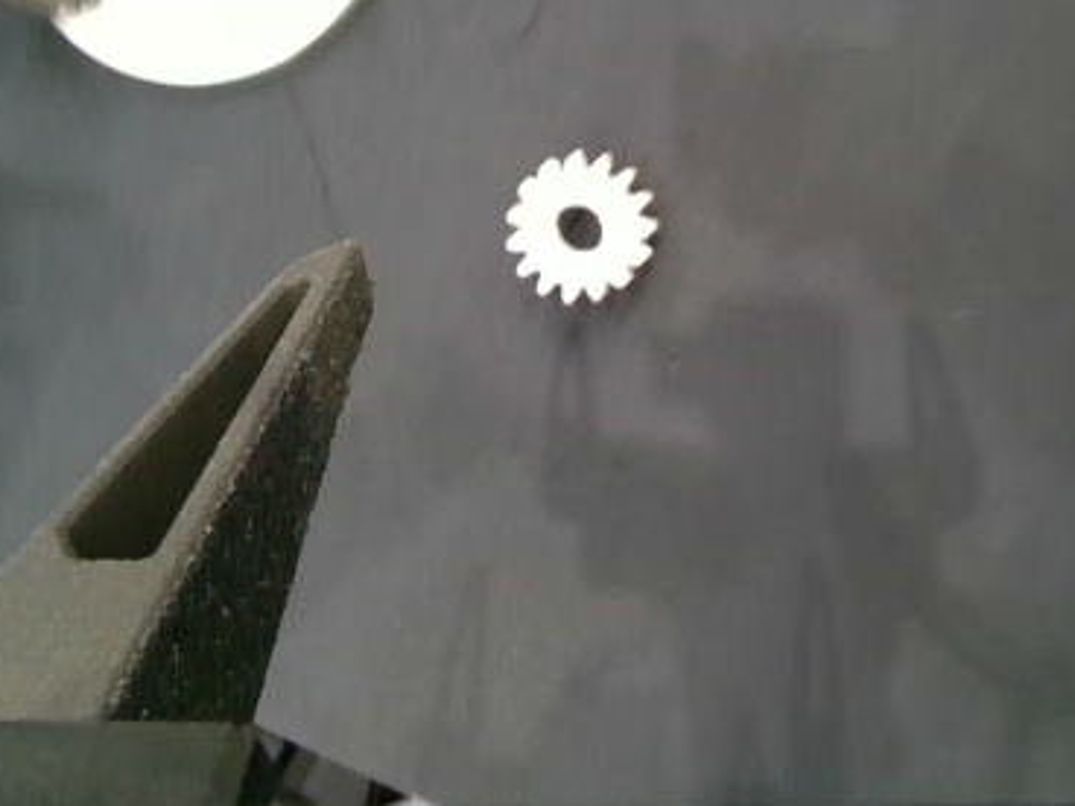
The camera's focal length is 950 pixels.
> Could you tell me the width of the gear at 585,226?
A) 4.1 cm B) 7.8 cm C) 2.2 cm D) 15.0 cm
A
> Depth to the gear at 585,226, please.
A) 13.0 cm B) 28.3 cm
B
